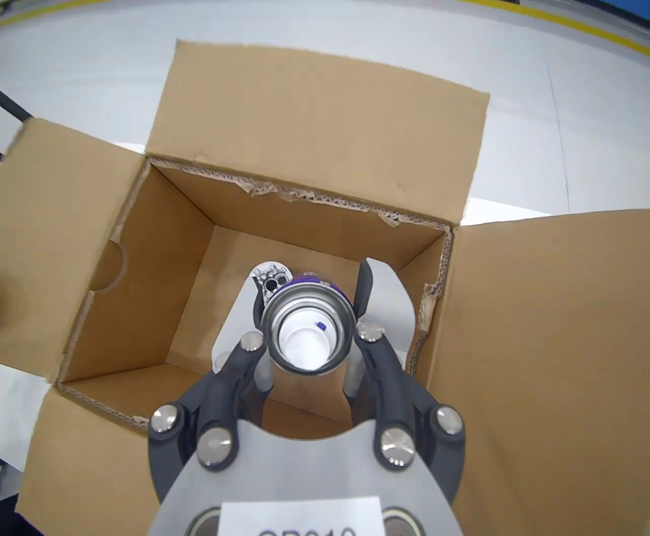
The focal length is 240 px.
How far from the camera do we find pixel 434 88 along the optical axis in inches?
8.08

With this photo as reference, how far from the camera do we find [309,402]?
0.322 meters

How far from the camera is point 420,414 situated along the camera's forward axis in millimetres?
73

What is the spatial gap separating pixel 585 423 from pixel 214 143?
33.1cm

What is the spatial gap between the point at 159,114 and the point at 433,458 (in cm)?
32.8

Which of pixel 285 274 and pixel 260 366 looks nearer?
pixel 260 366

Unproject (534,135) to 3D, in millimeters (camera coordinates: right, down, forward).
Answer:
(911, -581, 964)

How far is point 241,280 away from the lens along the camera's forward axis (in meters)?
0.359

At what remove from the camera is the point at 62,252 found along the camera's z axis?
206 millimetres

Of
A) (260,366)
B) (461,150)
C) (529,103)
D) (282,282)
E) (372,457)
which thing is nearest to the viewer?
(372,457)

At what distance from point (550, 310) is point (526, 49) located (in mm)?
1657

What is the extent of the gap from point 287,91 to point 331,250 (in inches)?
7.60

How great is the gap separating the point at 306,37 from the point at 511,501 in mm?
1591

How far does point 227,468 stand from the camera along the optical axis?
56 mm

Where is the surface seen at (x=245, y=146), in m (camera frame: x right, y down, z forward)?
(-0.068, -0.114, 0.222)

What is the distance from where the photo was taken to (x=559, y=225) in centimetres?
15.5

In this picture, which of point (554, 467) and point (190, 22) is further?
point (190, 22)

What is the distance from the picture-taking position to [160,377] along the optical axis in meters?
0.296

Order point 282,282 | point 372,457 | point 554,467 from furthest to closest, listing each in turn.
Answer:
1. point 282,282
2. point 554,467
3. point 372,457

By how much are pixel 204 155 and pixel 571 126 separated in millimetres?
1517

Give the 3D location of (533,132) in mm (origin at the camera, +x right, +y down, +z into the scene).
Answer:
(913, -599, 967)

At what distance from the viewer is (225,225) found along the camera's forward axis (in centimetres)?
36.7

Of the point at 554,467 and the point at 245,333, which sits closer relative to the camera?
the point at 245,333
